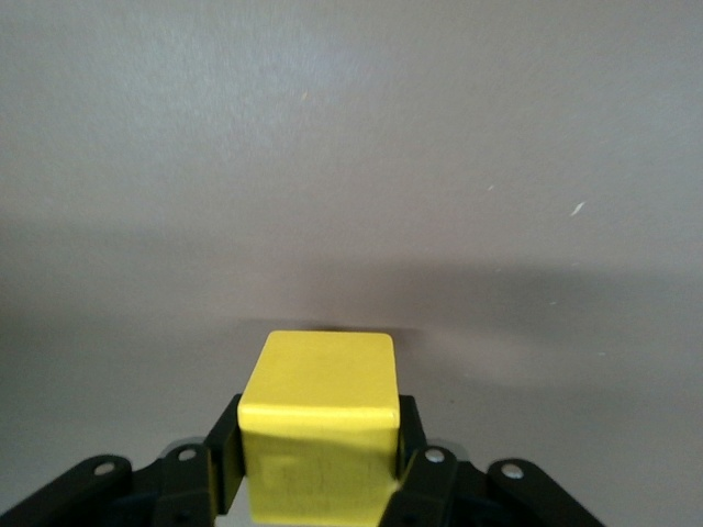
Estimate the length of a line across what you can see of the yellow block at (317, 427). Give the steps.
Actual span ≈ 4.8 cm
Edges: (240, 426), (397, 429)
Apparent span = √((397 - 240)² + (429 - 426)²) = 157 px
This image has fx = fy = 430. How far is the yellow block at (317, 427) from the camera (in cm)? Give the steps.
Distance from the camera = focal length × actual span / apparent span = 430 × 4.8 / 157 = 13.1 cm
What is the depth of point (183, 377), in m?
0.211
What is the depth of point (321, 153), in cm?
18.8
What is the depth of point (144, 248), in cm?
20.0
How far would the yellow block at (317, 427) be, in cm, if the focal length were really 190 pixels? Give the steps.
Distance from the camera = focal length × actual span / apparent span = 190 × 4.8 / 157 = 5.8 cm
